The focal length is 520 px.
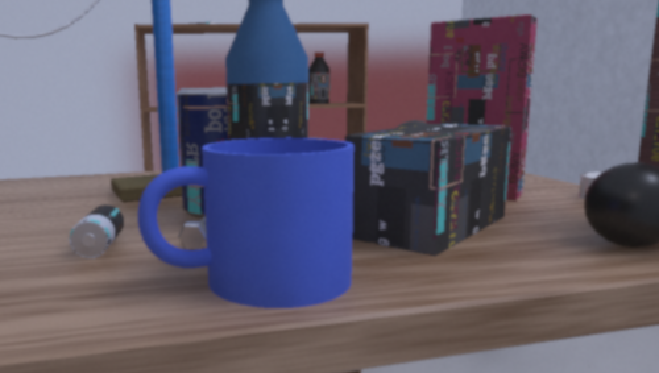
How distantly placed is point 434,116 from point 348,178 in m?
0.28

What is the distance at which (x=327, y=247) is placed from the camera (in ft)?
0.88

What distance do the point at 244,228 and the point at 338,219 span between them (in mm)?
49

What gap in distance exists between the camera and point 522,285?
30.5cm

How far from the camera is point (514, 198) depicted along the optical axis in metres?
0.52

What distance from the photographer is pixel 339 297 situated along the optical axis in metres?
0.28

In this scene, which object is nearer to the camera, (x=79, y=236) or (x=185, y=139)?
(x=79, y=236)

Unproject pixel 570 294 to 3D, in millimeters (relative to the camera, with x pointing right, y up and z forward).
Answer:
(128, -59, 300)

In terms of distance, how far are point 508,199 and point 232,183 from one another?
13.48 inches

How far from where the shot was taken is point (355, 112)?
5.361 ft

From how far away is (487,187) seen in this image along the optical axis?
16.29 inches

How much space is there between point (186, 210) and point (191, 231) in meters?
0.10

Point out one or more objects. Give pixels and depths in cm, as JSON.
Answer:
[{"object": "ball", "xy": [635, 204], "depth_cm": 35.3}, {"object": "battery", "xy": [96, 231], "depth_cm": 33.0}, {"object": "box", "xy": [485, 79], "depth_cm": 51.3}]

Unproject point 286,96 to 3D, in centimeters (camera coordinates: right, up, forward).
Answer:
(-3.1, 6.4, 37.5)

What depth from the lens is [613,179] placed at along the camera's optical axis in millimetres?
365

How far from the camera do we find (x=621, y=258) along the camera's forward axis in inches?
13.96
